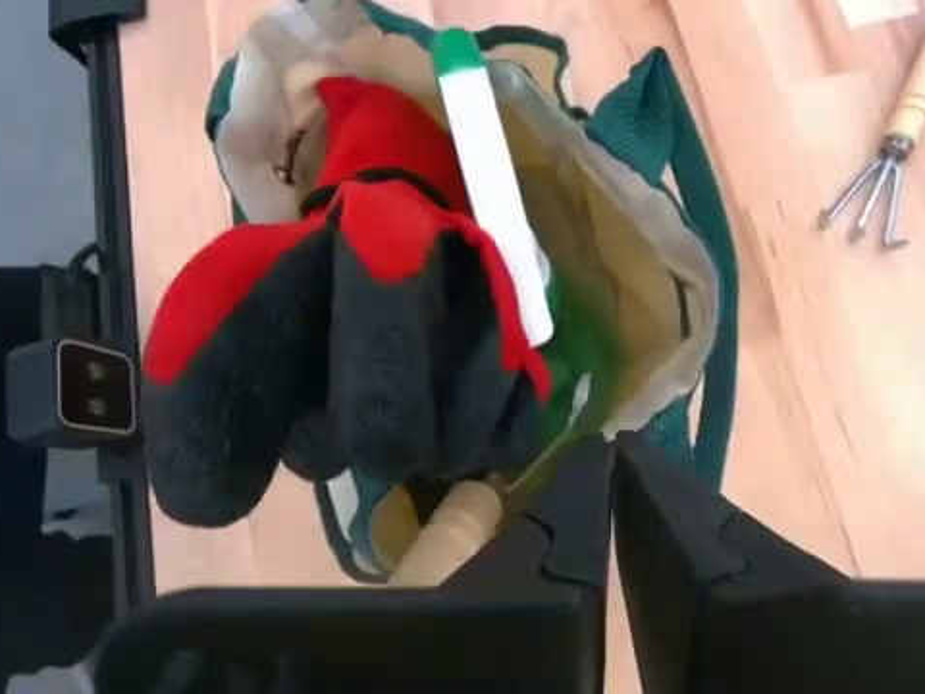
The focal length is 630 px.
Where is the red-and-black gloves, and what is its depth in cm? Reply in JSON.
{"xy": [357, 338], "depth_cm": 10.1}
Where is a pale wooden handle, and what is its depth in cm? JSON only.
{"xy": [446, 525], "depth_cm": 16.8}
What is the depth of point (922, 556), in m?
0.29
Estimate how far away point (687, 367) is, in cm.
17.0
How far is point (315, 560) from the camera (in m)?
0.31
